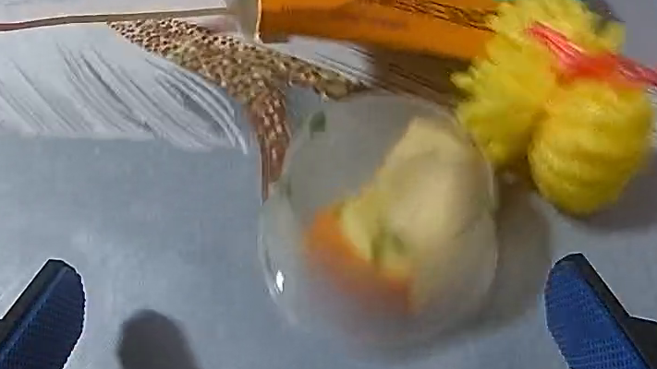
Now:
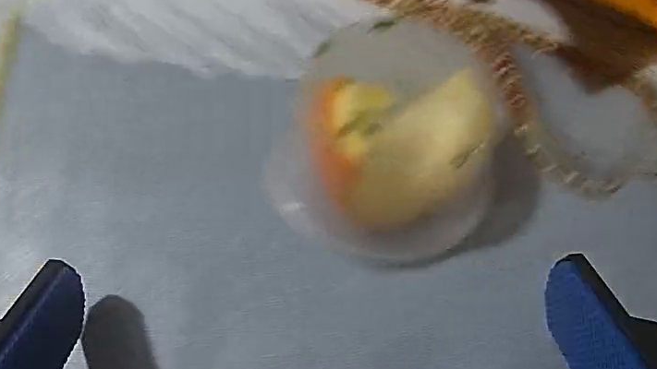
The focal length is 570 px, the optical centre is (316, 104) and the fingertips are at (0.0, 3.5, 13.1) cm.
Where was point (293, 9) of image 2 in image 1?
[82, 65]
